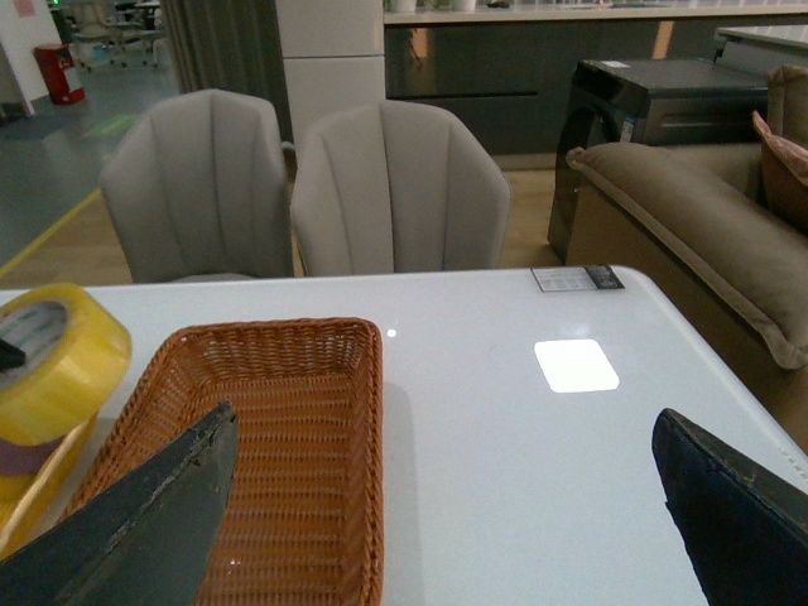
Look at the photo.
**how far left-right is the basket at (292, 442) relative to the hand**
123 mm to the left

**Along the gripper frame's vertical axis, how far is the basket at (292, 442) from where the gripper points?**
303 mm down

**How far away along the pointing direction is the basket at (292, 442) from the gripper fingertips?**
298 mm

